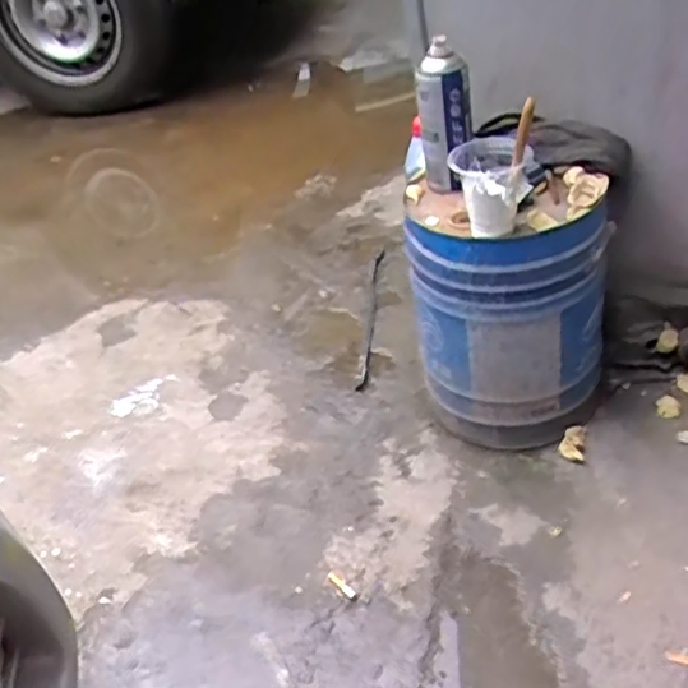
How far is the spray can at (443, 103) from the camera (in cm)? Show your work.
Opposite edges: (438, 35), (451, 191)
Real size ≈ 20.3 cm
Apparent size = √((451 - 438)² + (191 - 35)²) = 157 px
Focal length ≈ 750 px
Distance from the camera = focal length · real size / apparent size = 750 · 20.3 / 157 = 97.0 cm
